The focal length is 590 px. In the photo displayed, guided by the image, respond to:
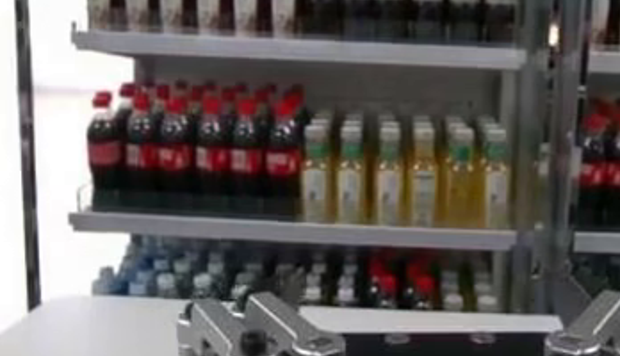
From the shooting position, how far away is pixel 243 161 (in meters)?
1.19

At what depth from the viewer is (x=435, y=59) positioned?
1.10m

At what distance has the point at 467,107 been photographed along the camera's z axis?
4.690ft

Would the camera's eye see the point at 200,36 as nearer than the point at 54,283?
Yes

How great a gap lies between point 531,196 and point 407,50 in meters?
0.37

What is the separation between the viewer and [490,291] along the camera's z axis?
1.23 metres

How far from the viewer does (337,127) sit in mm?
1302

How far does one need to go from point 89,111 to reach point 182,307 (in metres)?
1.27

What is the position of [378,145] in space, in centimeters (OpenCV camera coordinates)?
(14.5, -6.9, 120.9)

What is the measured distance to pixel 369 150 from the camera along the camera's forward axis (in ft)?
3.97

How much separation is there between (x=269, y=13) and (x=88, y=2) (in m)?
0.35

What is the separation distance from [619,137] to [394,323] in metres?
0.74

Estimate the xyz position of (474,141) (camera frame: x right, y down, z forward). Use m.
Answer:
(0.351, -0.077, 1.208)

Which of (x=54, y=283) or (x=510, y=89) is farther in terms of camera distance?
(x=54, y=283)

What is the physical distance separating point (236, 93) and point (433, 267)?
0.60m

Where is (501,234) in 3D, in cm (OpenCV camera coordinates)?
(37.9, 11.1, 112.6)

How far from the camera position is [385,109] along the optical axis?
1.39 meters

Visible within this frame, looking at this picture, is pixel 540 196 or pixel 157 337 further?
pixel 540 196

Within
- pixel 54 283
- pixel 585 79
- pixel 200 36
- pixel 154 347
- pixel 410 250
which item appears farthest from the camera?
pixel 54 283

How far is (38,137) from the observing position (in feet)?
6.05

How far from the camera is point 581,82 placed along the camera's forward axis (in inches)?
37.85

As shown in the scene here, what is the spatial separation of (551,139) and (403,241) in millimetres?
351

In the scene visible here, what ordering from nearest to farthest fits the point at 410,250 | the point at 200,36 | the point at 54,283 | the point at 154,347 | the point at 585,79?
the point at 154,347 < the point at 585,79 < the point at 200,36 < the point at 410,250 < the point at 54,283
